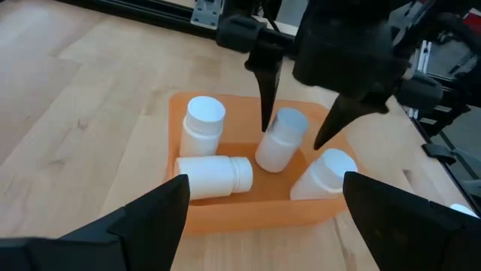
width of the bottle seen at (203, 123)? Answer in a sentence.
=> Side to side, the width of the bottle seen at (203, 123) is about 36 millimetres.
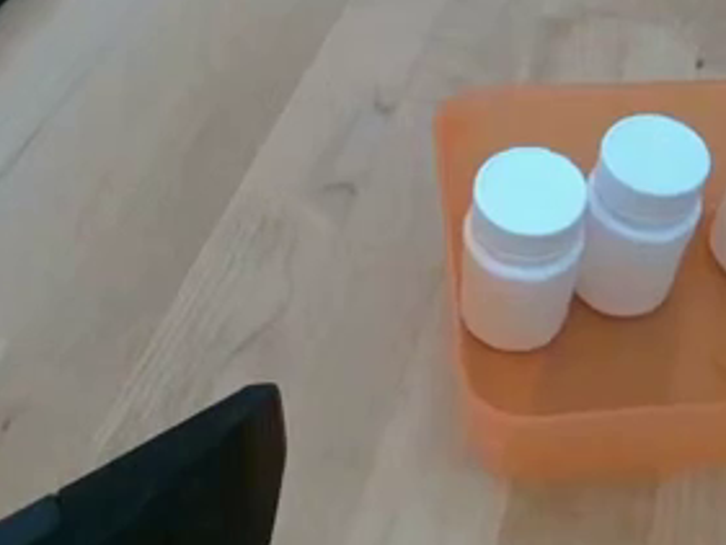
width of the white pill bottle seen at (523, 226)? Answer in a sentence.
=> Side to side, the width of the white pill bottle seen at (523, 226) is about 39 millimetres.
